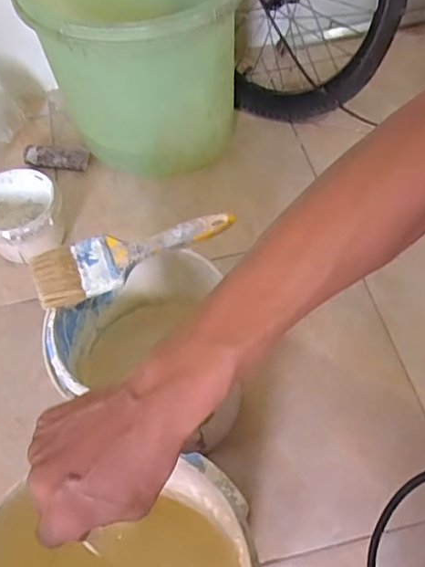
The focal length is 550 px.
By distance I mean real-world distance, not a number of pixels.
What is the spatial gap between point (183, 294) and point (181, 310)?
2.6 cm

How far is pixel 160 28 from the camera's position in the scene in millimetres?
635

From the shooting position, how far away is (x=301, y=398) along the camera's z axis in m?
0.628

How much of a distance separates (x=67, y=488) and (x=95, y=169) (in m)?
0.648

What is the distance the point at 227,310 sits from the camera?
315mm

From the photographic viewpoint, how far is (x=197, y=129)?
0.774m

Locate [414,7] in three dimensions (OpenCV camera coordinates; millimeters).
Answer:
(350, -475, 971)

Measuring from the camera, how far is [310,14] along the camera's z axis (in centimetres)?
80.6

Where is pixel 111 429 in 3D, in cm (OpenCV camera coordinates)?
(-5.8, 8.4, 31.2)

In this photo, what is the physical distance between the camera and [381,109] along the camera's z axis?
2.831 feet

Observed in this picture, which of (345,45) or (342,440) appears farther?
(345,45)

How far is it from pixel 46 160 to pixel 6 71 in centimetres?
20.0

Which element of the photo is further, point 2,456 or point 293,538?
point 2,456

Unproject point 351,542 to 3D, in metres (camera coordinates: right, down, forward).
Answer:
(0.140, 0.260, 0.533)

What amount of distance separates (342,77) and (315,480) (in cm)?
56.8

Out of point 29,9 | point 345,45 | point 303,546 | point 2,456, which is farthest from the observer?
point 345,45

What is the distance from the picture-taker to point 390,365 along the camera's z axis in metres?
0.644

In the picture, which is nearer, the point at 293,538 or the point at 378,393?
the point at 293,538

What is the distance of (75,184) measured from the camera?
86.4 centimetres

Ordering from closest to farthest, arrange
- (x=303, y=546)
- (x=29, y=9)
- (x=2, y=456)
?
(x=303, y=546), (x=2, y=456), (x=29, y=9)

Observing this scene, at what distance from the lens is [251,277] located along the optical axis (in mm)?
320

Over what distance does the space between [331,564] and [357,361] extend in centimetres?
23.2

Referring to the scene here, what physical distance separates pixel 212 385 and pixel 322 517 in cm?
31.7
